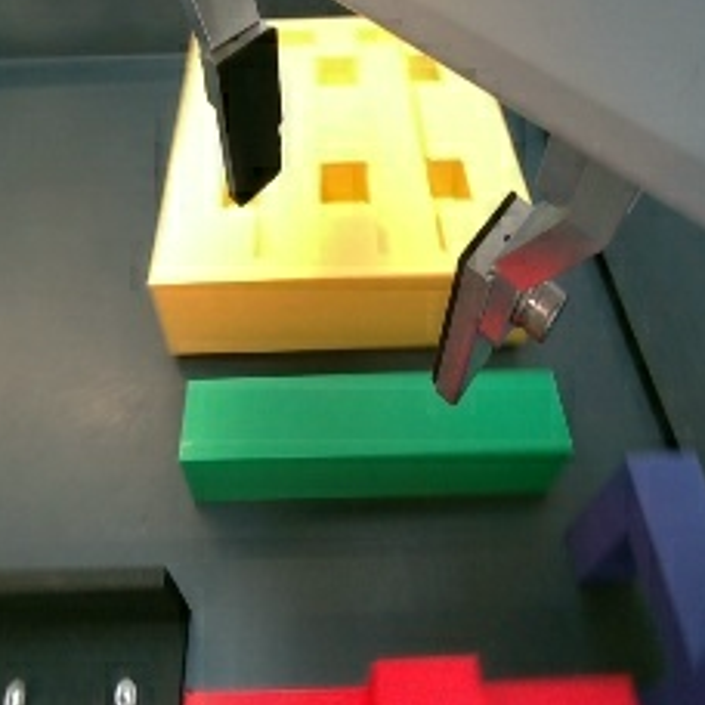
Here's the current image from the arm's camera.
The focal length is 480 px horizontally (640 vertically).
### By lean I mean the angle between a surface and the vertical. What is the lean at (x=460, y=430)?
About 88 deg.

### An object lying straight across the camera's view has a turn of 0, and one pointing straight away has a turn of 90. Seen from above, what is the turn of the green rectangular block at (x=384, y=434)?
About 3 deg.

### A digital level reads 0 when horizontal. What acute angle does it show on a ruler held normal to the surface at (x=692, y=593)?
About 90 deg.

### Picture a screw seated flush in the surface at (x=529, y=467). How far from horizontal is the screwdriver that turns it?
About 2 deg.

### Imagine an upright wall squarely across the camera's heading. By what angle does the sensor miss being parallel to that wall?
About 52 deg.

